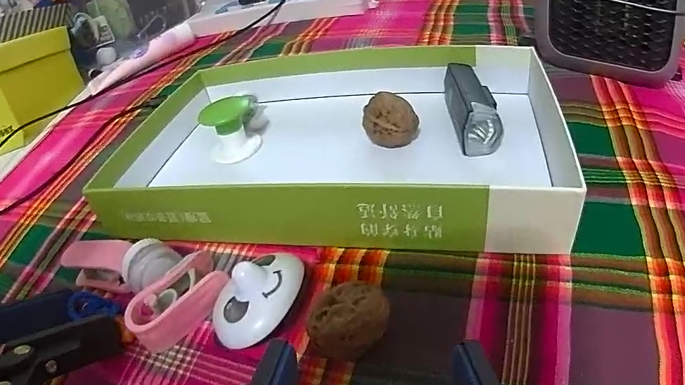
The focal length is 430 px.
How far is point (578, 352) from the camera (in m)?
0.138
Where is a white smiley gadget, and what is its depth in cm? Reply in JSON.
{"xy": [261, 298], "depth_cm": 14.8}
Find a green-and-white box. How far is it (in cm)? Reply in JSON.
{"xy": [290, 214], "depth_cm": 17.5}
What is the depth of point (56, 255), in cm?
21.9
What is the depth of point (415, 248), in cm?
17.8
